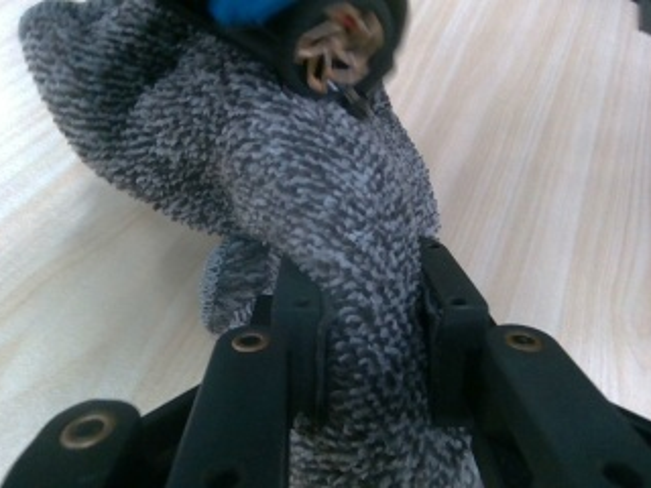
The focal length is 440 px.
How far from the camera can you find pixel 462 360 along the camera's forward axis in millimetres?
69

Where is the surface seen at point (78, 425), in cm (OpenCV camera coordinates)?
(-3.3, 2.4, 5.7)

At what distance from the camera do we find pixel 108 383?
0.406 ft

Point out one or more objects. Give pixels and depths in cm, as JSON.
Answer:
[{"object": "speckled grey knitted cloth", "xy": [296, 184], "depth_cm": 7.5}]

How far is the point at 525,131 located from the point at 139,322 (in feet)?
0.652

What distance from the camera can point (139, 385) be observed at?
0.125 meters

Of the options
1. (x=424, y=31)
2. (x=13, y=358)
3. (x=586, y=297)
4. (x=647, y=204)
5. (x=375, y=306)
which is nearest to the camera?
(x=375, y=306)

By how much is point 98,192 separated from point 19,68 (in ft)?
0.222

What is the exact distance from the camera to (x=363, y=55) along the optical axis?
0.083 metres

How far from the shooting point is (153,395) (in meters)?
0.125

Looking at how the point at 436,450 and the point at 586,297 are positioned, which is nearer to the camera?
the point at 436,450

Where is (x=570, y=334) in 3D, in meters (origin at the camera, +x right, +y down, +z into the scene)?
(0.094, 0.035, 0.169)

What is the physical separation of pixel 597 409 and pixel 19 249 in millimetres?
154

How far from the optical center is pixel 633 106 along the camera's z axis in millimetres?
258

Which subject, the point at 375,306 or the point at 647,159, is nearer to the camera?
the point at 375,306

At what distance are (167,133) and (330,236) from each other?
40mm

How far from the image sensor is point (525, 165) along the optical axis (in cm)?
21.1

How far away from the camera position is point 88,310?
0.434 feet
